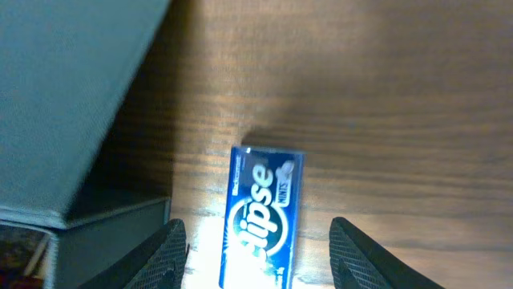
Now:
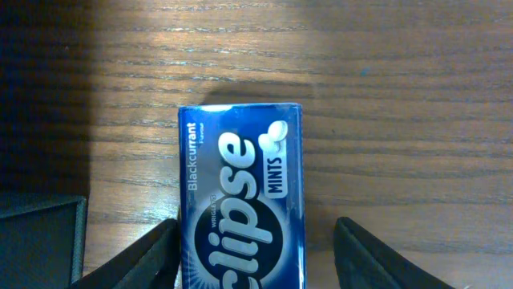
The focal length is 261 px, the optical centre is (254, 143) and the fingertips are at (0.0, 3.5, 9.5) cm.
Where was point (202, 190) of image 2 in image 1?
[240, 196]
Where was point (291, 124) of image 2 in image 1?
[296, 164]
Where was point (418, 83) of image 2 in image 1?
[387, 133]
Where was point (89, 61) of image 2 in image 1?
[174, 111]
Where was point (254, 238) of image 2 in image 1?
[266, 227]
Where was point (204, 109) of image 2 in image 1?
[247, 150]
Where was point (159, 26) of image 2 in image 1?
[217, 92]
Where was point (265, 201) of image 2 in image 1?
[275, 207]
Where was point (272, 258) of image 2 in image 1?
[275, 240]
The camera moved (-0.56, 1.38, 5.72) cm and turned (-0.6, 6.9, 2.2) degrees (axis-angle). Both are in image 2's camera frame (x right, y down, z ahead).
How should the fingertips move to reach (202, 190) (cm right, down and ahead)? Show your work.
In image 1: (240, 196)
Lens distortion: small, but the shift is too small to rely on once the turn is undone
Depth by eye ≈ 7.8 cm
Right of the camera = (x - centre x) × depth / focal length = (202 - 254) × 7.8 / 261 = -1.6 cm
Down from the camera = (y - centre y) × depth / focal length = (190 - 143) × 7.8 / 261 = 1.4 cm
Offset = (right, down, depth) - fingertips = (-1.6, 1.4, 7.8) - (0.0, 3.5, 9.5) = (-1.6, -2.1, -1.7) cm
Between the fingers? no
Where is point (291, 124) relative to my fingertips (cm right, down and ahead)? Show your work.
In image 1: (296, 164)
Lens distortion: small
Without the rotation = (296, 164) rotated by (0.6, -6.9, -2.2) degrees = (265, 160)
Disparity in y = 160 - 124 = 36 px
Pixels from centre = 160 - 143 = 17 px
Depth = (focal length × move down - pixels from centre × move ahead) / disparity = (261 × 1.38 - 17 × 5.72) / 36 = (360.18 - 97.24) / 36 = 262.94 / 36 = 7.3 cm
Right of the camera = (x - centre x) × depth / focal length = (291 - 254) × 7.3 / 261 = 1.0 cm
Down from the camera = (y - centre y) × depth / focal length = (124 - 143) × 7.3 / 261 = -0.5 cm
Offset = (right, down, depth) - fingertips = (1.0, -0.5, 7.3) - (0.0, 3.5, 9.5) = (1.0, -4.0, -2.2) cm
Between the fingers? no
